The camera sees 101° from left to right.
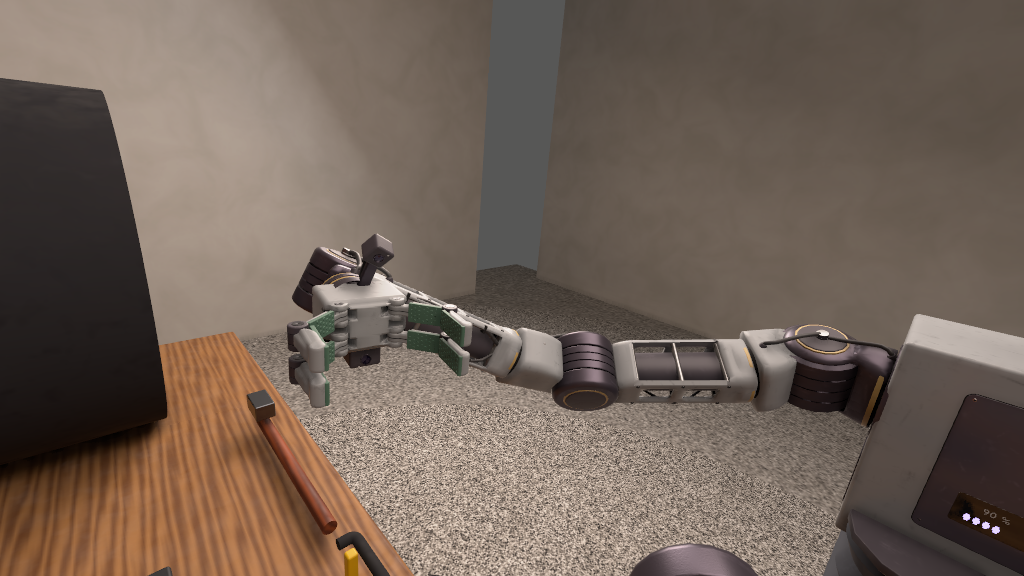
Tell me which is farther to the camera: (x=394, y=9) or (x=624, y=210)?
(x=624, y=210)

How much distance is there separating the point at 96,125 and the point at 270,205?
2650 millimetres

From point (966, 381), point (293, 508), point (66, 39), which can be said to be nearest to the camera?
point (966, 381)

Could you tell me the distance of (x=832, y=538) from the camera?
2038 millimetres

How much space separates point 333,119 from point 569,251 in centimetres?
313.9

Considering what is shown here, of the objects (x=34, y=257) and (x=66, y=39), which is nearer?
(x=34, y=257)

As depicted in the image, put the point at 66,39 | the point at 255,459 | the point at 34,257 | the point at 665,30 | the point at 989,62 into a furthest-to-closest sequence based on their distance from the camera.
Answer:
the point at 665,30
the point at 989,62
the point at 66,39
the point at 255,459
the point at 34,257

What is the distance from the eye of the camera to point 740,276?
13.334 ft

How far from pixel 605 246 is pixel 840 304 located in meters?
2.341

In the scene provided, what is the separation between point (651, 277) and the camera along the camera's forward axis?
186.27 inches

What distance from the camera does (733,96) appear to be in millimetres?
3876

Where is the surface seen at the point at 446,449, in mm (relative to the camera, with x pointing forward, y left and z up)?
(2411, 373, -921)

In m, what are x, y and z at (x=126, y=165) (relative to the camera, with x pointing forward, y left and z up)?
(2.699, 2.460, 0.782)

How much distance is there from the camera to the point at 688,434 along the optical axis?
2.744m

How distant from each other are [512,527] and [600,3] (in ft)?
16.874

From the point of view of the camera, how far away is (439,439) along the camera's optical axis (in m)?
2.489

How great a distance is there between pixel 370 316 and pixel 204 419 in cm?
120.6

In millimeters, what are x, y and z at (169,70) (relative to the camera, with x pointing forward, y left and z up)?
(2718, 2201, 1397)

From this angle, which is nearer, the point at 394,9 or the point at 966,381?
the point at 966,381

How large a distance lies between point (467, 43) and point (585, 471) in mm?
3946

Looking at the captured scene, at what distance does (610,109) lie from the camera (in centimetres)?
478.3

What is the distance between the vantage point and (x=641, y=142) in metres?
4.578

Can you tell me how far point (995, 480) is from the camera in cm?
48.4
